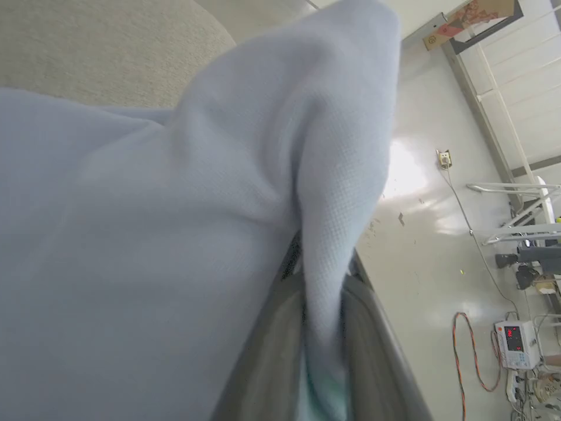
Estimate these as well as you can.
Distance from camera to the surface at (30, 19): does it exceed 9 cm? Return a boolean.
true

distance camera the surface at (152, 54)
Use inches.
Maybe 9.6 in.

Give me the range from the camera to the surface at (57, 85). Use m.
Maybe 0.187 m.

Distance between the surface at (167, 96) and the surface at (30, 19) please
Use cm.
roughly 9.0 cm

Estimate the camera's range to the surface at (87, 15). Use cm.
Roughly 21.3 cm from the viewpoint.

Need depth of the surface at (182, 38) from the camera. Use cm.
About 27.3 cm from the camera.

